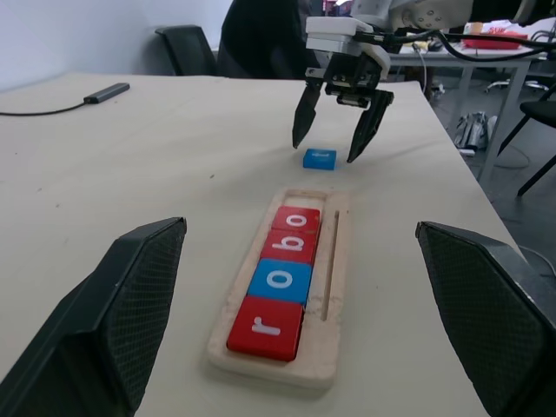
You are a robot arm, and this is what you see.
What depth does the camera see the surface at (248, 204) at? (in millimeters) Answer in a sentence.

Relative to the camera, the surface at (248, 204) sits at a depth of 286 mm.

The surface at (237, 189) or the surface at (159, 237), farther from camera? Answer in a sentence.

Comparing the surface at (159, 237) and the surface at (237, 189), the more distant object is the surface at (237, 189).

the depth at the surface at (102, 155)? (in millimeters) Answer in a sentence.

As far as I can tell, the surface at (102, 155) is 384 mm from the camera.

The surface at (352, 102) nearer to the lens than the surface at (249, 298)?

nope

